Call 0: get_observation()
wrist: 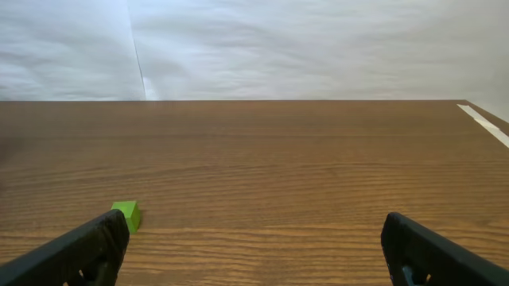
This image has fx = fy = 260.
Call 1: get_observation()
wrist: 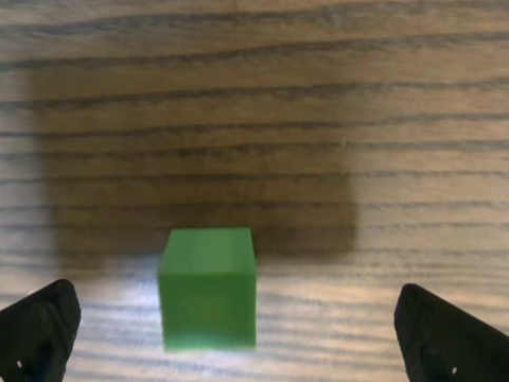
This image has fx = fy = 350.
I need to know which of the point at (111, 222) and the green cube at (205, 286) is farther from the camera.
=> point at (111, 222)
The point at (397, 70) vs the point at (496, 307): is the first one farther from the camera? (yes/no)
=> no
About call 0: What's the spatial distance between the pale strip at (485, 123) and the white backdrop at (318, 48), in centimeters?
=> 38
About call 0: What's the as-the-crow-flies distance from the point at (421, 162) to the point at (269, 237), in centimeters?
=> 30
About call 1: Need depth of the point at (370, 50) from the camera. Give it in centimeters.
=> 10
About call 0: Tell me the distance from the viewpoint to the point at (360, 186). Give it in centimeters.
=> 37
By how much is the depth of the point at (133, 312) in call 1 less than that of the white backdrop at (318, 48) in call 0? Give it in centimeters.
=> 45
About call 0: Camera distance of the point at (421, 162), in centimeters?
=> 42
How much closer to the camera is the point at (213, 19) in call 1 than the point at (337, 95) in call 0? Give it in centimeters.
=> 54
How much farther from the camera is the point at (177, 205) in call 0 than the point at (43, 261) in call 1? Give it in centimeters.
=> 22
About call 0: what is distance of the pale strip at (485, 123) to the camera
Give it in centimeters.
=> 54
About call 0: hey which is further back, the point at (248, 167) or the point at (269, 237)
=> point at (248, 167)
